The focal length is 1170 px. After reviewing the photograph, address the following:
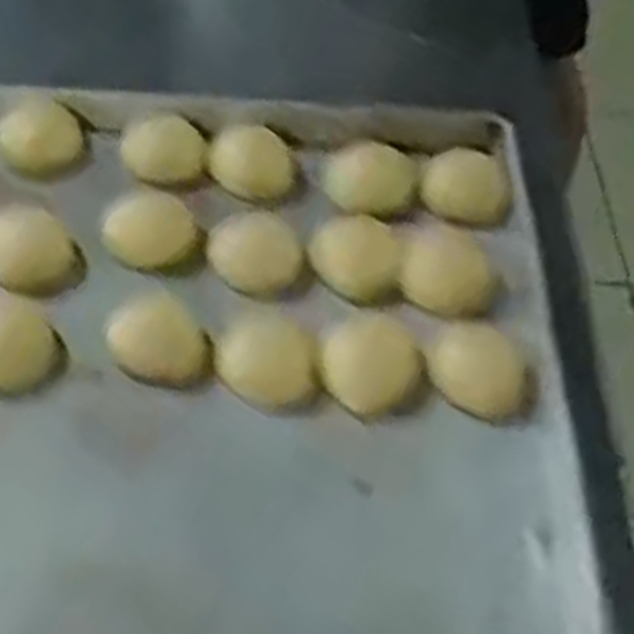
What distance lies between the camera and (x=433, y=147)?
775 millimetres

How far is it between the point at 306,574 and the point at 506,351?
17.0cm

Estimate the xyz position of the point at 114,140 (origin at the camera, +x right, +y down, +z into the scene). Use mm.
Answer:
(-134, -116, 757)

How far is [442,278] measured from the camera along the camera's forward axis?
2.318 feet

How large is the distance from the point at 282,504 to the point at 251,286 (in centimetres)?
15.0

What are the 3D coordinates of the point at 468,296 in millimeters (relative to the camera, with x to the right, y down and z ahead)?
(91, -13, 712)

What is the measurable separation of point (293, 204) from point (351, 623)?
261 mm

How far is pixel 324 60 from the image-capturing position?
0.97 metres

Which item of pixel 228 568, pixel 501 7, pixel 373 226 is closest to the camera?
pixel 228 568

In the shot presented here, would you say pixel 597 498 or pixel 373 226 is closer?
pixel 597 498

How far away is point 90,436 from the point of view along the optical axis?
635 millimetres

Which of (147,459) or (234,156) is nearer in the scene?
(147,459)

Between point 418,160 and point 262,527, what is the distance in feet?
0.90

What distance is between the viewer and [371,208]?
2.456ft

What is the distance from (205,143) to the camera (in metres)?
0.75

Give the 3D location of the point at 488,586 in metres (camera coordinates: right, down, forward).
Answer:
(0.085, 0.134, 0.609)

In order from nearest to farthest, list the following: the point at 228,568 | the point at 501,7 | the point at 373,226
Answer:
the point at 228,568 → the point at 373,226 → the point at 501,7

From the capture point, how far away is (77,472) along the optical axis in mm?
627

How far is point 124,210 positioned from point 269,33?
30.8 cm

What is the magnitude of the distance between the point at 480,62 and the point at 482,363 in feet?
1.39

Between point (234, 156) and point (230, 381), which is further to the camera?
point (234, 156)

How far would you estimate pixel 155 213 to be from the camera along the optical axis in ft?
2.38

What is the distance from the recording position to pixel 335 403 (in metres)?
0.66
